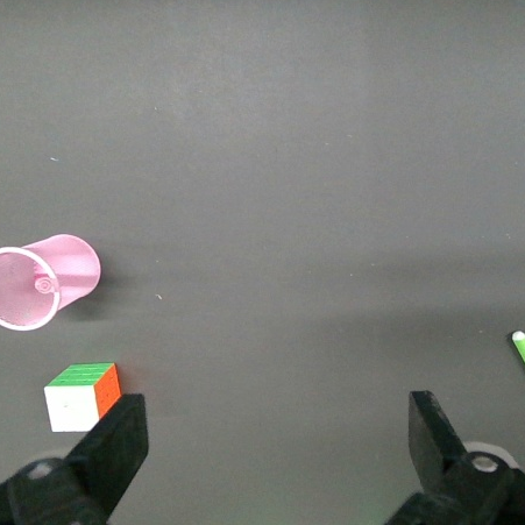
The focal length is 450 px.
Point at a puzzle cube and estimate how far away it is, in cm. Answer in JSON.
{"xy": [85, 390], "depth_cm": 52.6}
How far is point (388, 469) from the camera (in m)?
0.598
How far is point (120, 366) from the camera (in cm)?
58.2
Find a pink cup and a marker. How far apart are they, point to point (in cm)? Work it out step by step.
Pink cup: pixel (26, 283), depth ≈ 51.6 cm
Marker: pixel (522, 343), depth ≈ 54.0 cm
Offset across the image ≈ 58.7 cm
Depth offset = 54.0 - 51.6 = 2.4 cm
Distance = sqrt(offset across the image^2 + depth offset^2) = sqrt(58.7^2 + 2.4^2) = 58.7 cm
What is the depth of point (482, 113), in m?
0.496
